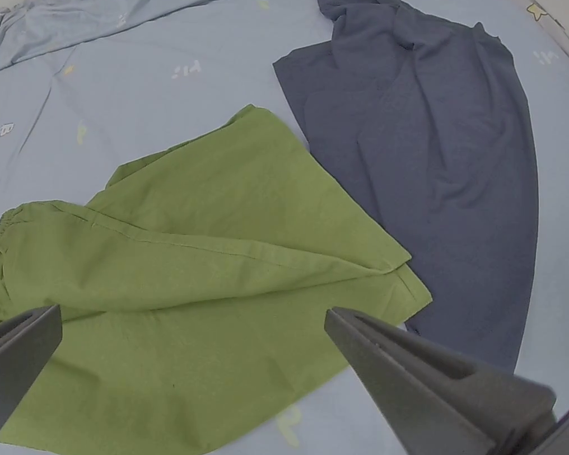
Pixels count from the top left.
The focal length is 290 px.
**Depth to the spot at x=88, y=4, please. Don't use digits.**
four hundred sixty-three millimetres

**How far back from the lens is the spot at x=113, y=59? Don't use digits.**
four hundred twenty-eight millimetres

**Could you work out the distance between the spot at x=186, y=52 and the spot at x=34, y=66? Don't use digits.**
four hundred fifty-eight millimetres

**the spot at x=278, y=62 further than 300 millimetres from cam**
yes

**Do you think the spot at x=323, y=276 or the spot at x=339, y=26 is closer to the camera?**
the spot at x=323, y=276

